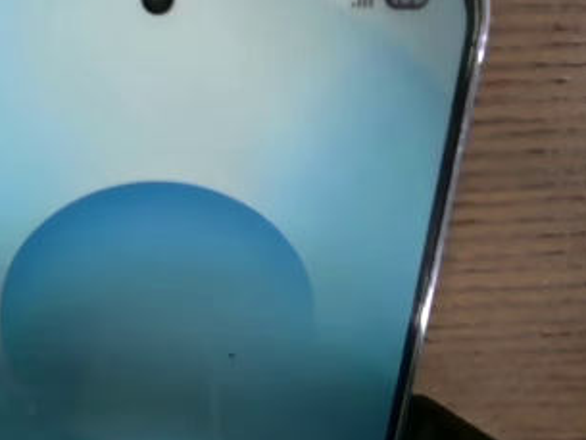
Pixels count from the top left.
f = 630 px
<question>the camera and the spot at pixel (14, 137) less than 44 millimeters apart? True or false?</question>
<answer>False.</answer>
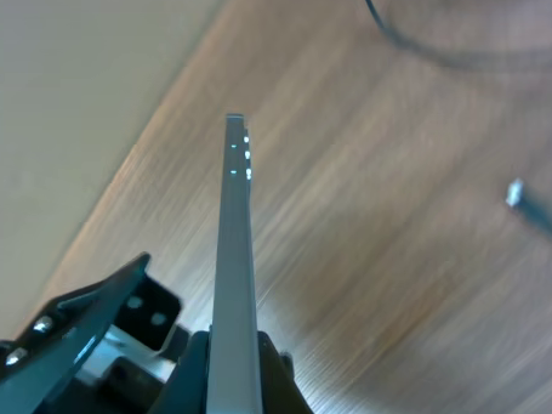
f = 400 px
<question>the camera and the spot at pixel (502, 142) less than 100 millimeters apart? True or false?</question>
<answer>False.</answer>
